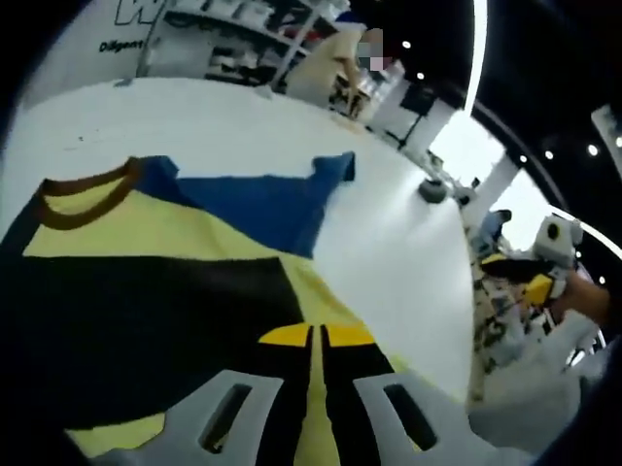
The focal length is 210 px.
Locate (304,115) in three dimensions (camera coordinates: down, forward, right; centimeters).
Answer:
(-48.9, 75.4, -4.5)

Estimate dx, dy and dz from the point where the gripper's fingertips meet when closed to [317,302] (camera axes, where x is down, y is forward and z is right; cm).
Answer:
(0.7, 4.1, 0.4)

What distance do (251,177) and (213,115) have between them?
0.831 ft

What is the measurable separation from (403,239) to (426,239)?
0.107 m

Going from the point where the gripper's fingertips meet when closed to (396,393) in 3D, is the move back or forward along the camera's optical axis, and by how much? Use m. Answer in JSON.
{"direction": "back", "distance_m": 0.074}

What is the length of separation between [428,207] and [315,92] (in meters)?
1.124

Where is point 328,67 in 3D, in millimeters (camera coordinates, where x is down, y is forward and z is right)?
(-1147, 1088, 86)

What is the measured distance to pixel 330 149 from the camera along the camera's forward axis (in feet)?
1.706

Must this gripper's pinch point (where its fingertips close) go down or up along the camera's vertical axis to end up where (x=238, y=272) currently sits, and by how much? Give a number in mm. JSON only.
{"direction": "up", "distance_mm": 21}

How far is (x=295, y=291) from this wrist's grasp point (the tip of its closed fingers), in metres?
0.041

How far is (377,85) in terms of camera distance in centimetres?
331.3

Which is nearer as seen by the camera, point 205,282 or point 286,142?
point 205,282

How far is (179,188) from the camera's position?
159 mm

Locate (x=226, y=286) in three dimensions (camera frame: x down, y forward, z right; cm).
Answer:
(3.8, 13.5, -6.3)

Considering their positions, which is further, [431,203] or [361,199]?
[431,203]

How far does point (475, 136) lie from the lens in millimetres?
3546

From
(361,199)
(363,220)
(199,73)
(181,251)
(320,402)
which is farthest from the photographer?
(199,73)

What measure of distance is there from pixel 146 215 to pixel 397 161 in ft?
3.844

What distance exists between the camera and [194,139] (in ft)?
0.830

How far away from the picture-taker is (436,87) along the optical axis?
352.7 cm

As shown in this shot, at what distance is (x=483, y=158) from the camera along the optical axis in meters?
3.607

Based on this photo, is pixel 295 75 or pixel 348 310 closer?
pixel 348 310

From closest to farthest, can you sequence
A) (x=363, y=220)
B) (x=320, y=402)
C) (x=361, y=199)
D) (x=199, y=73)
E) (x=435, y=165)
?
(x=320, y=402), (x=363, y=220), (x=361, y=199), (x=199, y=73), (x=435, y=165)

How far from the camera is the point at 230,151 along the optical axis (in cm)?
27.4

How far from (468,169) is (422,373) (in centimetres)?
551.6

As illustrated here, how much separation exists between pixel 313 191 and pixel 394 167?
0.727 meters

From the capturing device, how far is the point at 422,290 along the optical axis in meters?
0.262
